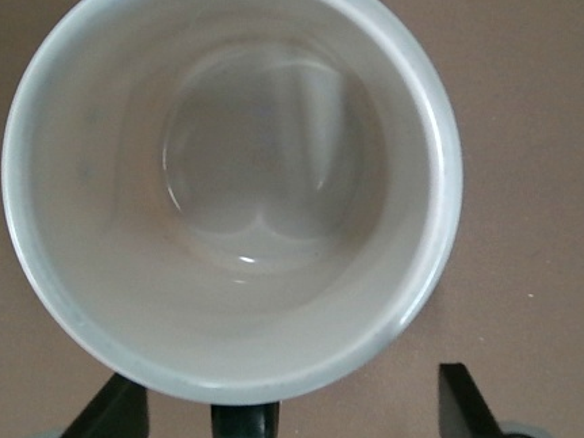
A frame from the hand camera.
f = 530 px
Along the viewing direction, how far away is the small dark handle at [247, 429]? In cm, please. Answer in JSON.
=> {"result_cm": 13.6}
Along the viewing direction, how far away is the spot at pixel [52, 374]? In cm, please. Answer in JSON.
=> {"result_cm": 20.8}
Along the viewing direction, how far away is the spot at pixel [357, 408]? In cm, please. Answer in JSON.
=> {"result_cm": 20.9}
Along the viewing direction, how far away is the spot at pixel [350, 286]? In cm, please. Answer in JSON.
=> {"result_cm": 14.0}
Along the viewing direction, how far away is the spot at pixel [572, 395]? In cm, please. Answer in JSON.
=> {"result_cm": 20.7}
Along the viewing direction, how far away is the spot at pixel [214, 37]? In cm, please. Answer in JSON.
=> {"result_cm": 17.0}
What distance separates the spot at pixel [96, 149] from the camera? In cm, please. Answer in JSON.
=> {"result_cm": 14.4}
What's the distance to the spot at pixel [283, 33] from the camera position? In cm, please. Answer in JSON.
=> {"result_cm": 16.8}
